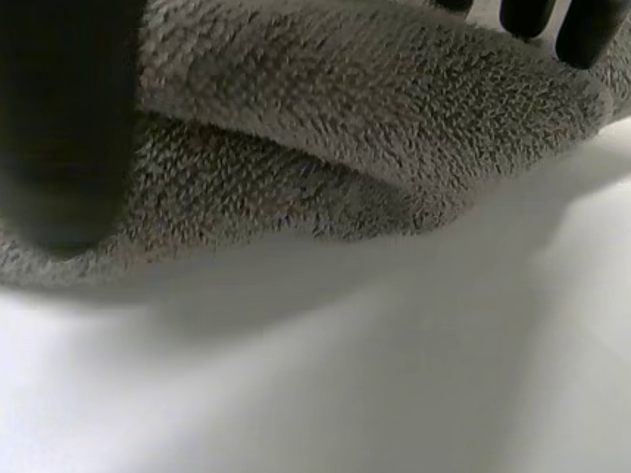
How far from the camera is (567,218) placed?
0.225 metres

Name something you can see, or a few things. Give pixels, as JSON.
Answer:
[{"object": "table", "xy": [475, 397]}]

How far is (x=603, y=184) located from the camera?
0.242 m

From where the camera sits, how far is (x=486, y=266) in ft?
0.661

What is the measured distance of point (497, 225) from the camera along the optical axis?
21.7 centimetres

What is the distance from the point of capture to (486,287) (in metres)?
0.195

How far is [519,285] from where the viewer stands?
7.74 inches

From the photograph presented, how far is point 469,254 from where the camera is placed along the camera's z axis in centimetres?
20.5

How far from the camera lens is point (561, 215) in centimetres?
22.5
